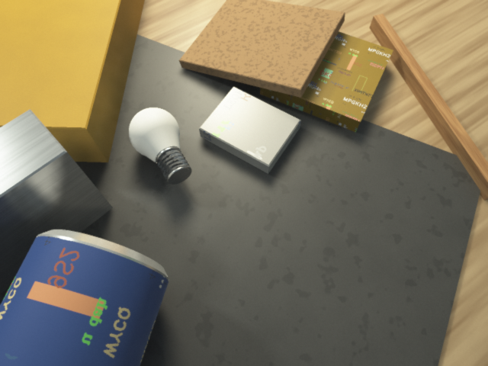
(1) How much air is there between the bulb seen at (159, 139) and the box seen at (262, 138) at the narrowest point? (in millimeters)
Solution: 13
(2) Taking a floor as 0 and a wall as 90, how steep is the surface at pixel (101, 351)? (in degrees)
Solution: 47
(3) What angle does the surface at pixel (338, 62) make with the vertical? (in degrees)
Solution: 90
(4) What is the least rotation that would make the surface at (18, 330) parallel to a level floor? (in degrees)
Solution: 13
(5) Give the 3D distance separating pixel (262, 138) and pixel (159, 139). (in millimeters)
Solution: 66
